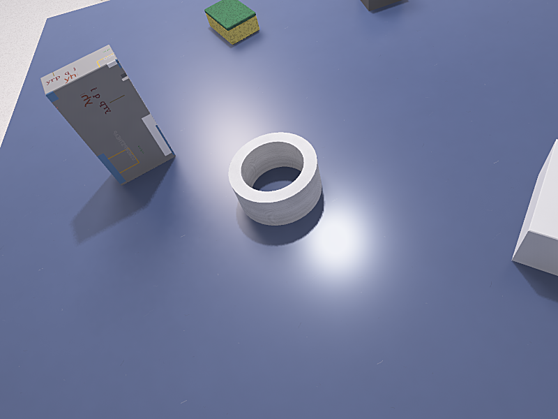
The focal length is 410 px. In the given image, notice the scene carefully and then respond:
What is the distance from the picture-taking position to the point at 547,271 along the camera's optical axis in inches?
15.58

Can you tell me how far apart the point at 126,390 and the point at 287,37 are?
583 mm

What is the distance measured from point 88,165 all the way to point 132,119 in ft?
0.499

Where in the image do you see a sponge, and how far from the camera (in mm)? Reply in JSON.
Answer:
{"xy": [232, 19], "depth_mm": 708}

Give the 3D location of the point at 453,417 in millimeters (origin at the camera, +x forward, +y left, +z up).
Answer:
(347, -147, -176)

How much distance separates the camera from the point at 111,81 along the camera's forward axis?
18.67 inches

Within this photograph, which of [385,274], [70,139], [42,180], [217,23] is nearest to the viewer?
[385,274]

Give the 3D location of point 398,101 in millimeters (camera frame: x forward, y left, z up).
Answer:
(566, -165, 149)

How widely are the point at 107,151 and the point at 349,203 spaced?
1.040 ft

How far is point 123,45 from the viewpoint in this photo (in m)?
0.800

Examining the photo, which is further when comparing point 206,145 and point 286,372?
point 206,145

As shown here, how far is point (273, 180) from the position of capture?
0.532 metres

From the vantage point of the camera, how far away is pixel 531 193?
0.448 metres

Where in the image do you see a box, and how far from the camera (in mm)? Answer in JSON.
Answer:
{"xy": [108, 114], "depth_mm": 500}

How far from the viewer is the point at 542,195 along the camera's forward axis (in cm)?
38.1

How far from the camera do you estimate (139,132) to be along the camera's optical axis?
0.537 m

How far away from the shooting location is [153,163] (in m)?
0.582

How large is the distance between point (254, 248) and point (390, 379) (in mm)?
201

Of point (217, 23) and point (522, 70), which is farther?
point (217, 23)
